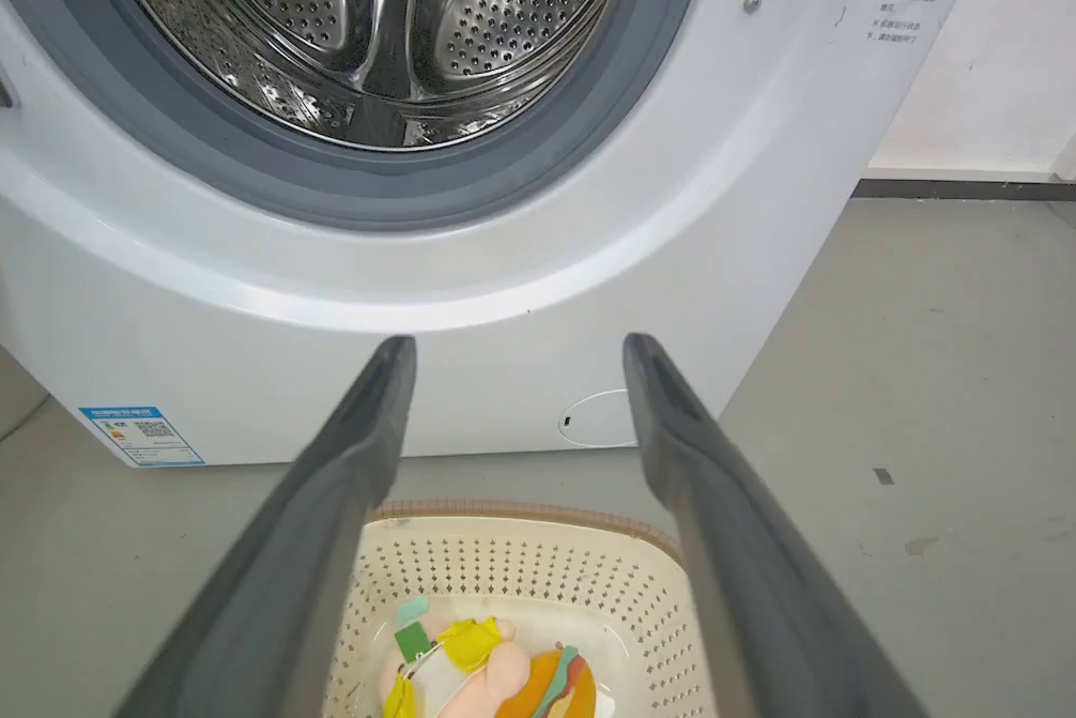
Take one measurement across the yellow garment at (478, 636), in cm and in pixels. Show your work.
Real span ≈ 4.6 cm
Endpoints: (449, 658), (496, 624)
Span in the image = √((496 - 449)² + (658 - 624)²) = 58 px
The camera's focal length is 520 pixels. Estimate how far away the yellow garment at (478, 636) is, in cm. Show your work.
Distance = focal length · real span / span in the image = 520 · 4.6 / 58 = 41.2 cm
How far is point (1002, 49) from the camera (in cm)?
79.0
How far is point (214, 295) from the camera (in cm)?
36.8
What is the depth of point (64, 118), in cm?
28.4
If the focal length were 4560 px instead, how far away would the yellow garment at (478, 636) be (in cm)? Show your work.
Distance = focal length · real span / span in the image = 4560 · 4.6 / 58 = 361.7 cm
